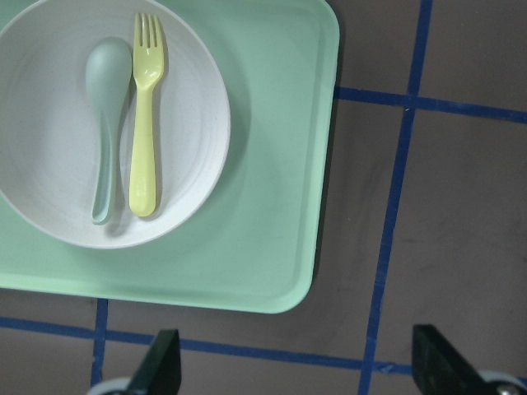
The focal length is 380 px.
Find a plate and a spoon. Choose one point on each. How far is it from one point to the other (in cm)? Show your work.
Plate: at (48, 125), depth ≈ 31.2 cm
Spoon: at (109, 66), depth ≈ 29.4 cm
Difference across the image ≈ 7.1 cm
Depth difference = 31.2 - 29.4 = 1.8 cm
Total distance = √(difference across the image² + depth difference²) = √(7.1² + 1.8²) = 7.3 cm
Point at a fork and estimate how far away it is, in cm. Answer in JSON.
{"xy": [149, 49], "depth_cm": 30.1}
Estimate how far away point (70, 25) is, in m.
0.295
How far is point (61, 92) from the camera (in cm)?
30.9
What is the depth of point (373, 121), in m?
0.323
